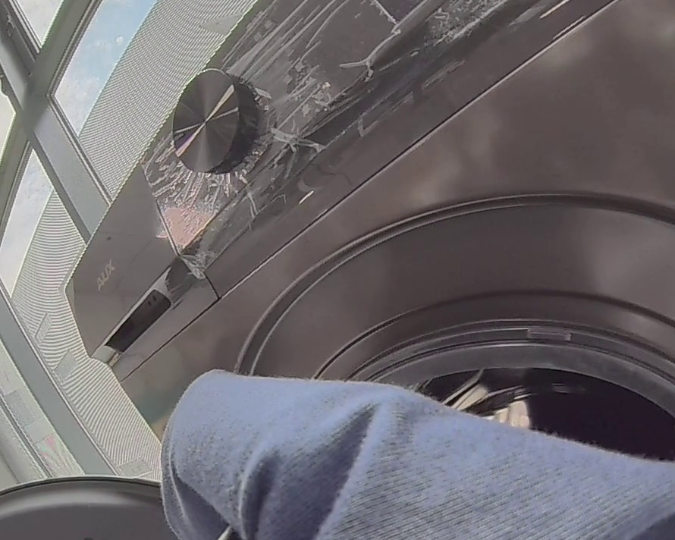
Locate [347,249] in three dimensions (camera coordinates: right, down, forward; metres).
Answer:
(0.006, -0.011, 0.215)

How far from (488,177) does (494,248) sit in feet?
0.114

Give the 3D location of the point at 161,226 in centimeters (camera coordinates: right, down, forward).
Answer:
(-12.2, -3.2, 25.7)

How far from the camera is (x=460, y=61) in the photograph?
0.160 m

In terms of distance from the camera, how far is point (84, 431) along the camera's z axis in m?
1.971

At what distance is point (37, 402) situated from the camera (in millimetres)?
1983

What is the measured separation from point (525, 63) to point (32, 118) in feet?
6.024

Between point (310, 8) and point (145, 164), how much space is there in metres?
0.160

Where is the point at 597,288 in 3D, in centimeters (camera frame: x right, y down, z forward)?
(12.6, 0.7, 17.4)

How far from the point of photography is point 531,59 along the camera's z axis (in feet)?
0.492

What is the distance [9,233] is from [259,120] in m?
2.426

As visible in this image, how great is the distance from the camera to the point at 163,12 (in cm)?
106.2

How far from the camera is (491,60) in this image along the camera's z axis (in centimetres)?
15.6

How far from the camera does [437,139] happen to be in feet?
0.580

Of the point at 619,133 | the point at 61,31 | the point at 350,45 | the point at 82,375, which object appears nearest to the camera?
the point at 619,133

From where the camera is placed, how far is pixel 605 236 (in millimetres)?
164

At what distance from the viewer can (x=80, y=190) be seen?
1297 millimetres

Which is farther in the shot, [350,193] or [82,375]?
[82,375]

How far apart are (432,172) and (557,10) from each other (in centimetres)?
9.0

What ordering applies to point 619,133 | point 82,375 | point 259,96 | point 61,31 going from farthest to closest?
point 82,375 > point 61,31 > point 259,96 > point 619,133

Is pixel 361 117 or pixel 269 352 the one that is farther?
pixel 269 352

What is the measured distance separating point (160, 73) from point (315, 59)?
1.219 m
